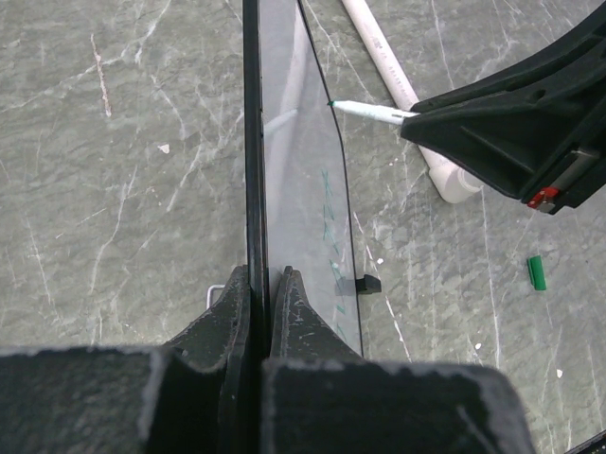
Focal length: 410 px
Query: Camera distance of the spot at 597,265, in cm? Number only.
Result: 53.2
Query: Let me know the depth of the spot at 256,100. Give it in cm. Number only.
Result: 14.2
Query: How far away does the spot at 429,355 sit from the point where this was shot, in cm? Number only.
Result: 43.3
